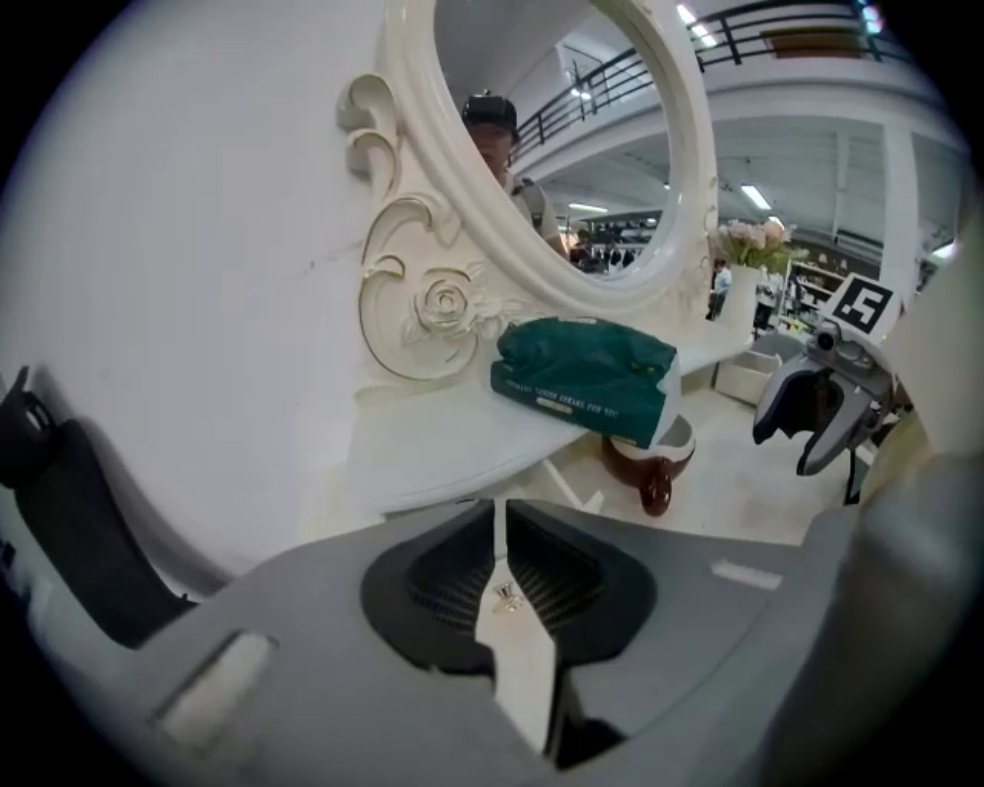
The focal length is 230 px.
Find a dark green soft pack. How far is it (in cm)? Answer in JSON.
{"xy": [588, 374], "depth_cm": 16.9}
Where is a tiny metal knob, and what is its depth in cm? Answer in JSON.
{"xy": [505, 594], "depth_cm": 12.7}
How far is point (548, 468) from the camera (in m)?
0.180
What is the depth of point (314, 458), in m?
0.266
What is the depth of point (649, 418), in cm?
14.3
